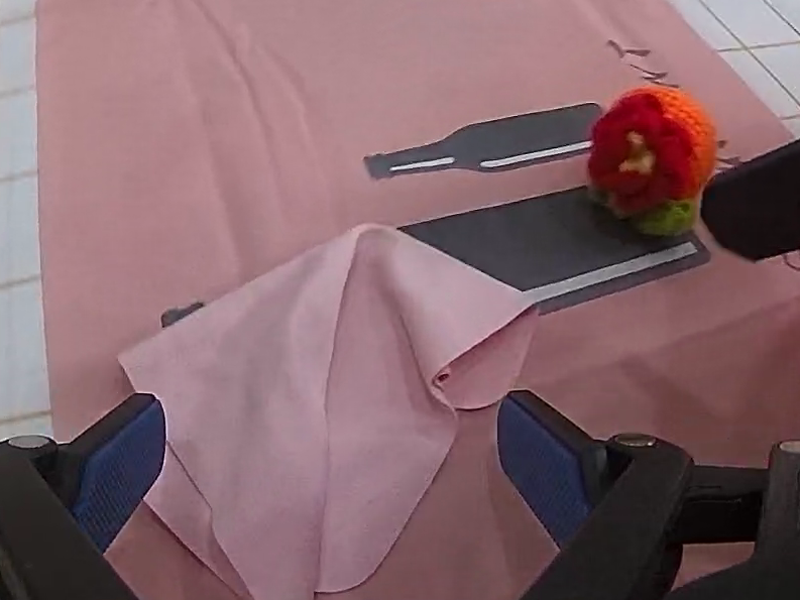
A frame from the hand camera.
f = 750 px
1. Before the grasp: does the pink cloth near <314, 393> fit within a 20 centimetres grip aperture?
yes
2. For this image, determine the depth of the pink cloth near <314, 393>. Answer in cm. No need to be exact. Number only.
19
